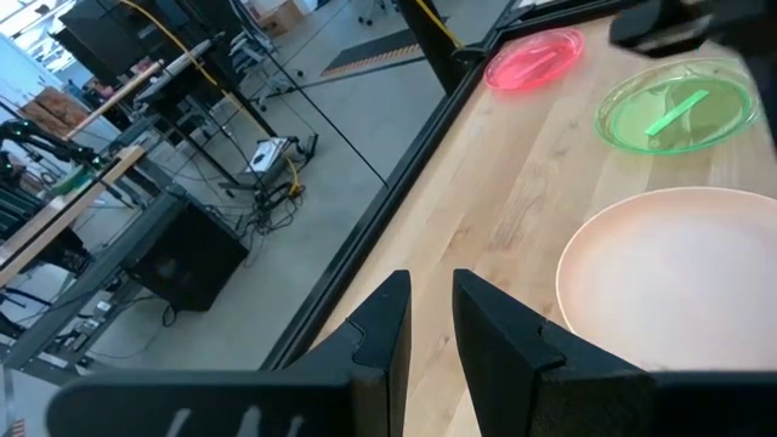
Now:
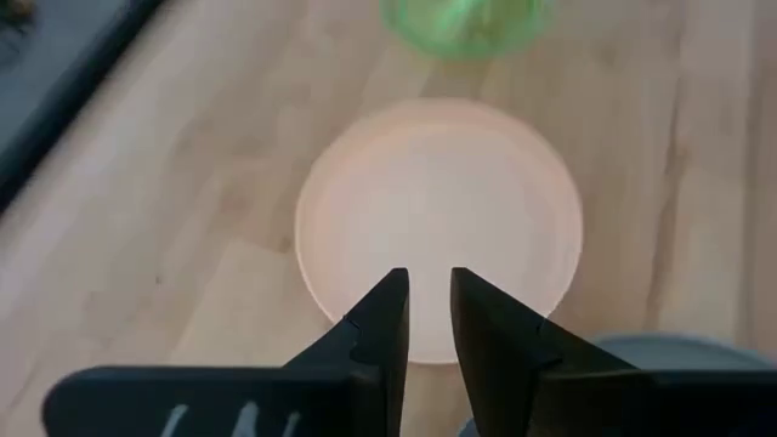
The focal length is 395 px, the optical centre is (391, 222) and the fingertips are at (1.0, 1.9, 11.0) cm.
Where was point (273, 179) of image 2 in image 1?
[526, 264]
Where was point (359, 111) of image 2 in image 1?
[593, 208]
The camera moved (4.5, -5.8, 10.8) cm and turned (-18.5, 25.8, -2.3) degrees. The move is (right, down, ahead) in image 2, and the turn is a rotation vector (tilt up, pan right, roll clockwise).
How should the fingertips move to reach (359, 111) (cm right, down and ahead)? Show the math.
Match in image 1: (593, 208)
Lens distortion: small
With the camera's turn undone = (593, 208) rotated by (18.5, -25.8, 2.3) degrees = (407, 86)
Parallax in x = 407 - 359 = 48 px
Pixels from centre = 407 - 391 = 16 px
Depth = (focal length * move right - pixels from centre * move ahead) / parallax = (395 * 4.5 - 16 * 10.8) / 48 = (1777.5 - 172.8) / 48 = 1604.7 / 48 = 33.4 cm
Right of the camera = (x - centre x) * depth / focal length = (359 - 391) * 33.4 / 395 = -2.7 cm
Down from the camera = (y - centre y) * depth / focal length = (111 - 222) * 33.4 / 395 = -9.4 cm
Offset = (right, down, depth) - fingertips = (-2.7, -9.4, 33.4) - (1.0, 1.9, 11.0) = (-3.7, -11.3, 22.4) cm
Between the fingers? no
